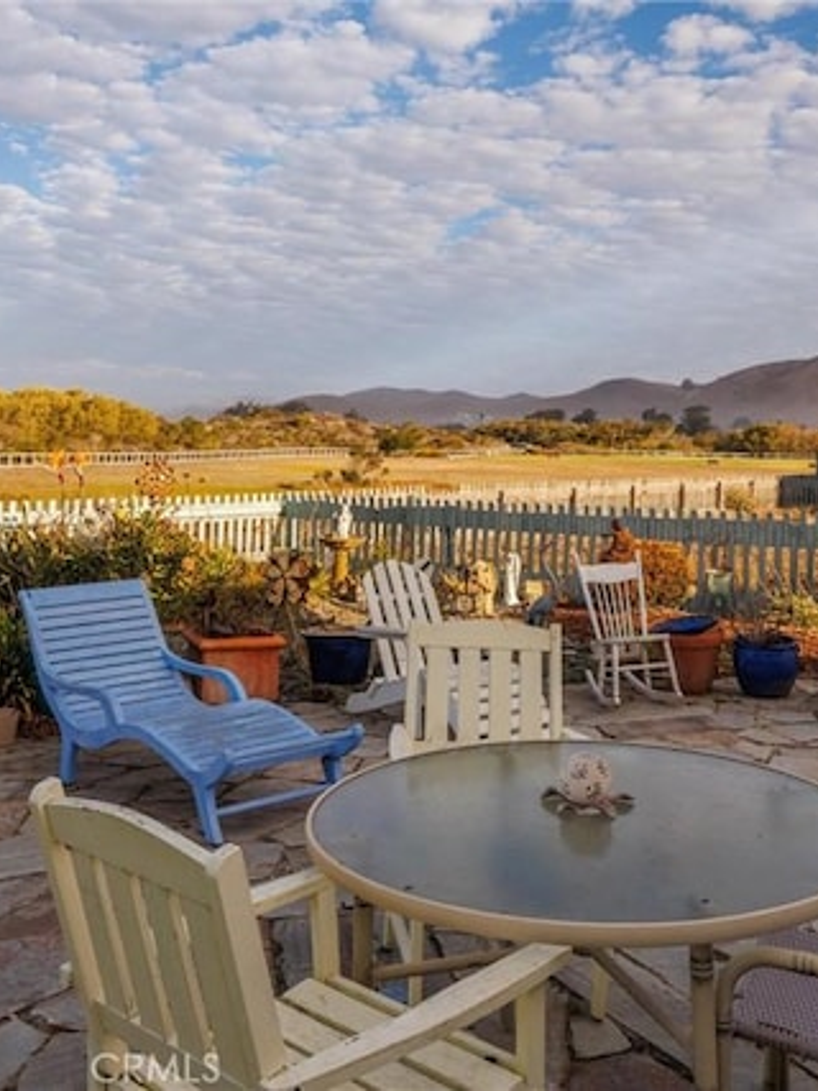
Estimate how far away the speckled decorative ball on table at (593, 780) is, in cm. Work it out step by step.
Edges: (542, 798), (633, 798)
True span ≈ 21.6 cm
Span in pixels = 633 - 542 = 91 px
Focal length ≈ 980 px
Depth = focal length · true span / span in pixels = 980 · 21.6 / 91 = 232.6 cm
